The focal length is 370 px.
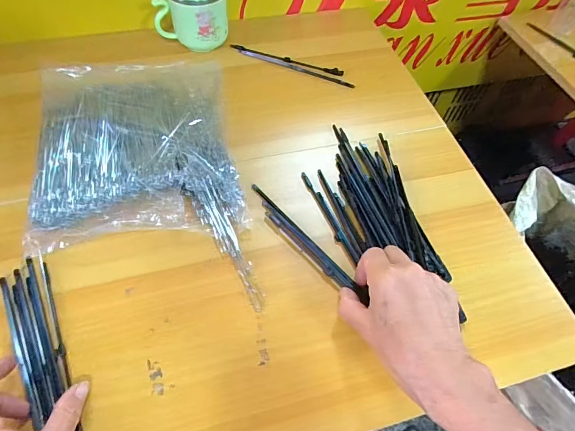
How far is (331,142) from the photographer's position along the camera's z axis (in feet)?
1.515

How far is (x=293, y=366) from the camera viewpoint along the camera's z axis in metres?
0.327

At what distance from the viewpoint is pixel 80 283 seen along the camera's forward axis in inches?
13.85

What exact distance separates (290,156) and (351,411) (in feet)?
0.907

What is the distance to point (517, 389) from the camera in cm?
49.7

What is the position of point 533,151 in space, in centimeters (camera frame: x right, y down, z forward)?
(76.6, -19.9, 116.1)

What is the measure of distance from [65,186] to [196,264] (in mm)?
158

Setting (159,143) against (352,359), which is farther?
(159,143)

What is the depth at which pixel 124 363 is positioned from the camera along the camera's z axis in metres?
0.321

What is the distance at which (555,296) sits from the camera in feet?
1.231

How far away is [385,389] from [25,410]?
291 millimetres

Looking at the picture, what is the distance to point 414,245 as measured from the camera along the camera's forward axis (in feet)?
1.225

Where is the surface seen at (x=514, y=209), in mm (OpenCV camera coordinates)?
(338, -10, 557)

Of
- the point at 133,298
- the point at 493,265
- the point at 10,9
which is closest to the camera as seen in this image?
the point at 133,298

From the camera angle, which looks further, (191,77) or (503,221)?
(191,77)

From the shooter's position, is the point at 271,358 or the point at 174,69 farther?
the point at 174,69

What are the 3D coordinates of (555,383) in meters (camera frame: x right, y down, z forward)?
(0.304, 0.191, 0.426)

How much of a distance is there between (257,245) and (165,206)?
10.1 cm

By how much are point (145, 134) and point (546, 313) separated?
1.497 feet

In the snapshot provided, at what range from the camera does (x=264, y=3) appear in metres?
0.610

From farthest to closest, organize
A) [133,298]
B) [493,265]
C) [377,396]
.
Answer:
[493,265]
[133,298]
[377,396]

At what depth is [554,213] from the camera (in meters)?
0.633

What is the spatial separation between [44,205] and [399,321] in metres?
0.353
